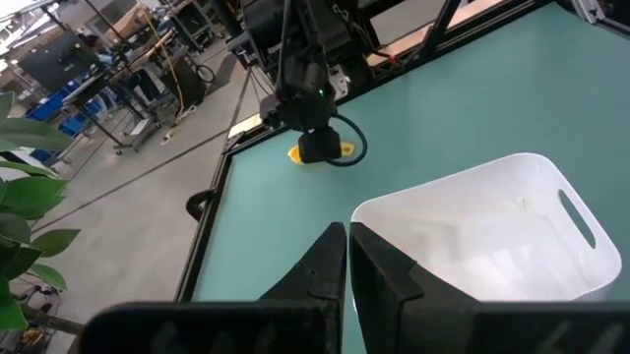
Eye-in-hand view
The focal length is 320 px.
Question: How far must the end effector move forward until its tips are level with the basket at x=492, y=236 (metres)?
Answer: ~0.198 metres

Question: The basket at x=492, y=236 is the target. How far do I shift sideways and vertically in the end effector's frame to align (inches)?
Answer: 6.8 inches right, 4.5 inches down

